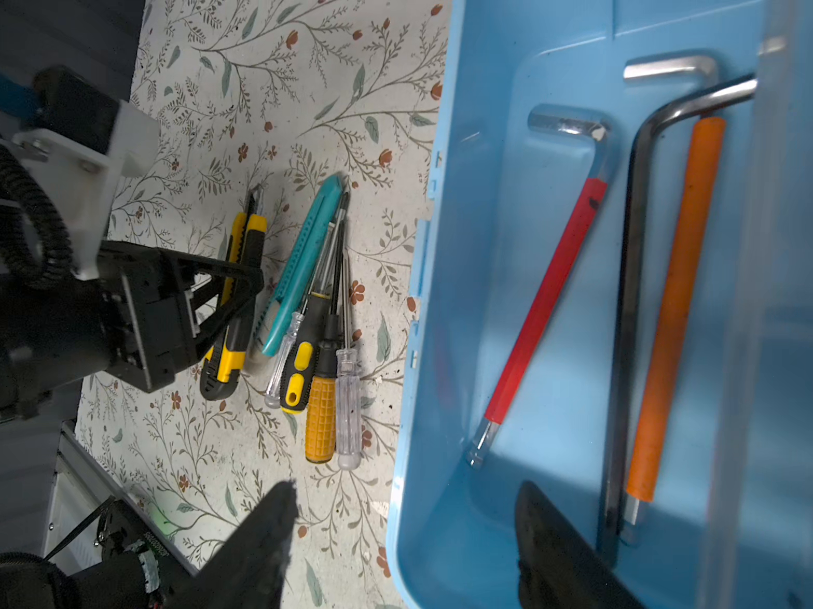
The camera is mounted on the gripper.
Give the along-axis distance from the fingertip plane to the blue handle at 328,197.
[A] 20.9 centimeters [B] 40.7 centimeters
A
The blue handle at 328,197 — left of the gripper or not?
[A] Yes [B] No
A
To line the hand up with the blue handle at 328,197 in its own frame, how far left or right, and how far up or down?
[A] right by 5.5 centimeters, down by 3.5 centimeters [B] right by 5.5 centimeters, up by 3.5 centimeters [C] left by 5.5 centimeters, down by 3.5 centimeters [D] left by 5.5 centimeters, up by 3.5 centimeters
D
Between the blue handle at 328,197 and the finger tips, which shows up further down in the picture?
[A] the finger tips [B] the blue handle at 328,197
A
